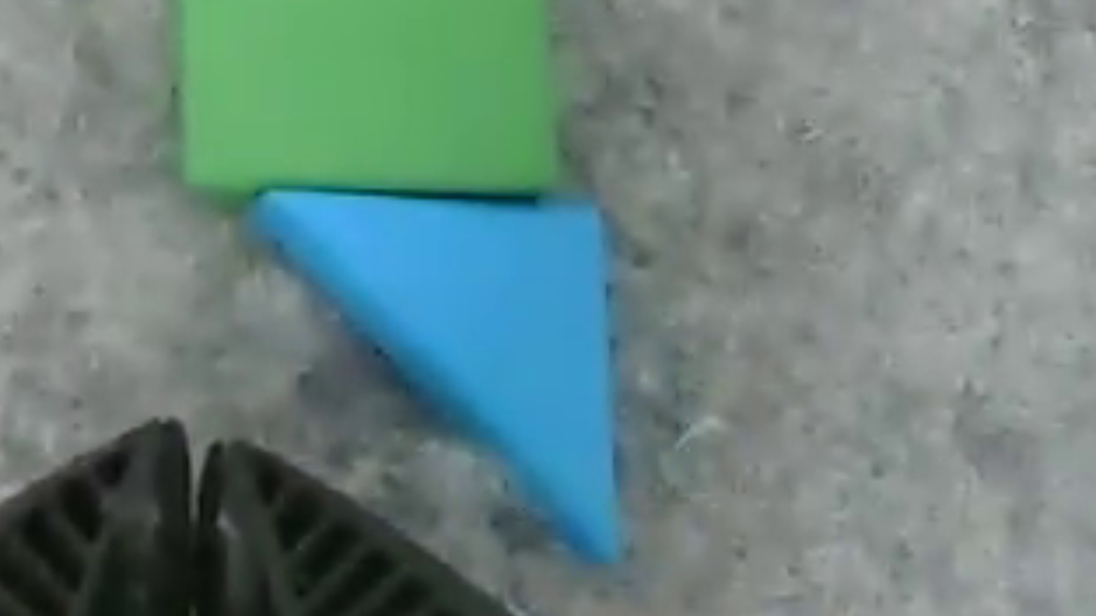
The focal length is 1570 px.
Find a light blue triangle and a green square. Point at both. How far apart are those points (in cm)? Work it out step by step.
Light blue triangle: pixel (477, 327), depth ≈ 14.9 cm
Green square: pixel (362, 8), depth ≈ 15.0 cm
Gap in the image plane ≈ 3.2 cm
Depth gap = 15.0 - 14.9 = 0.1 cm
Straight-line distance = √(gap in the image plane² + depth gap²) = √(3.2² + 0.1²) = 3.2 cm
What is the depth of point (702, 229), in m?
0.17
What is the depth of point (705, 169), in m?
0.17
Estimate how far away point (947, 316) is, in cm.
17.7
